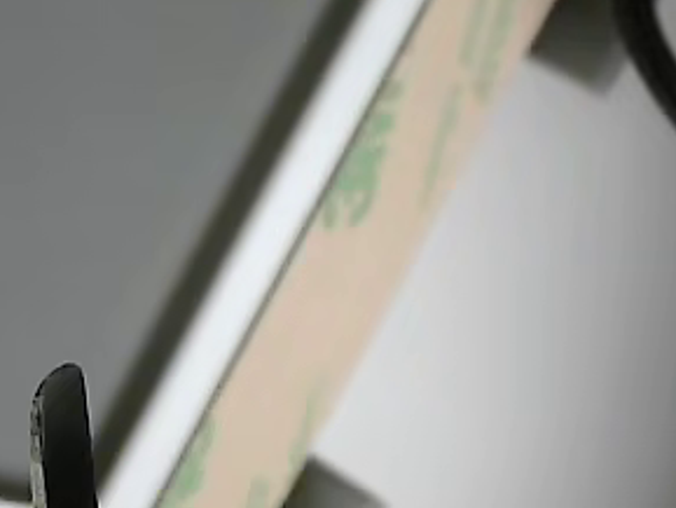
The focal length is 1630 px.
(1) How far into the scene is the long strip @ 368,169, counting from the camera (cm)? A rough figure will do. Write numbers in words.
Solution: twenty-four centimetres
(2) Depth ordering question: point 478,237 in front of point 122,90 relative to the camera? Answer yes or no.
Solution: no
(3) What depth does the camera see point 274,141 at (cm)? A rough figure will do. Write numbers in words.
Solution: twenty-two centimetres
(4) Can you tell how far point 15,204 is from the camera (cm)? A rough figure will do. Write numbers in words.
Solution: nineteen centimetres
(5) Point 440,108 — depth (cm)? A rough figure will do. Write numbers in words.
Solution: twenty-five centimetres
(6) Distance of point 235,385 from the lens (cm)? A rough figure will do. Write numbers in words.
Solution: twenty-three centimetres
